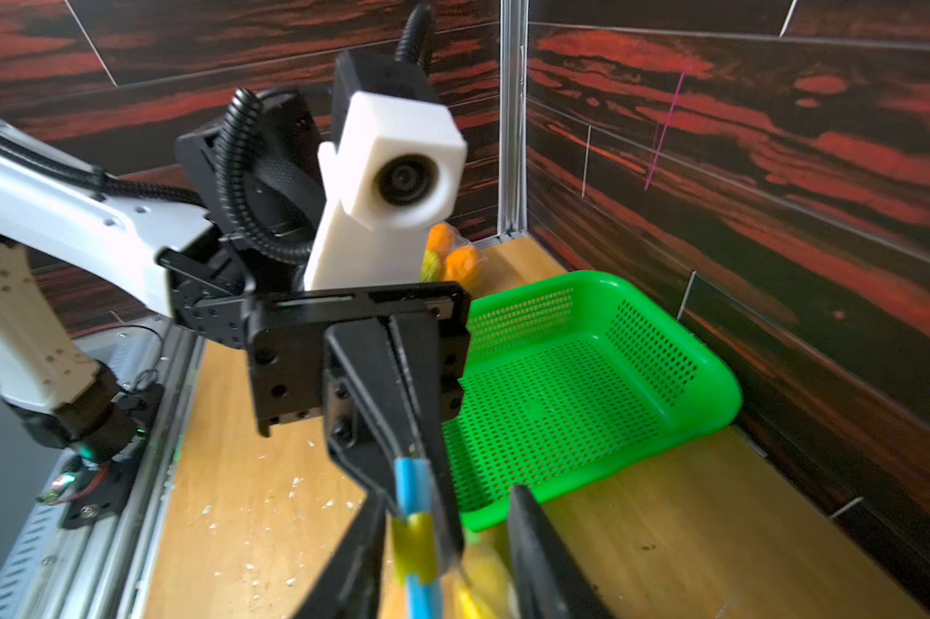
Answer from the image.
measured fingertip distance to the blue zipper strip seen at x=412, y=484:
1 cm.
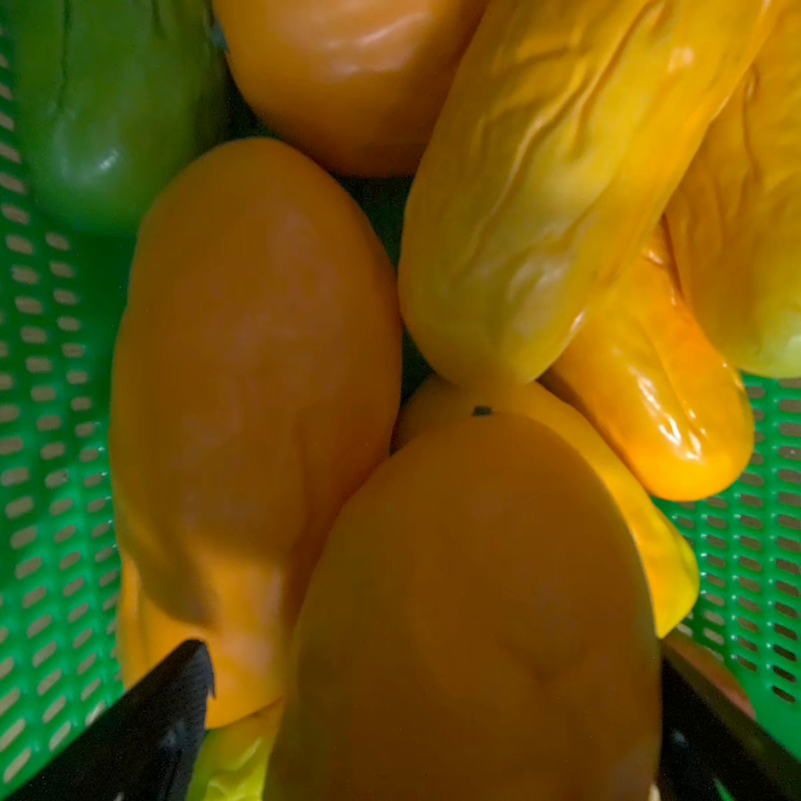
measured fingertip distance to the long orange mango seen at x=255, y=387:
6 cm.
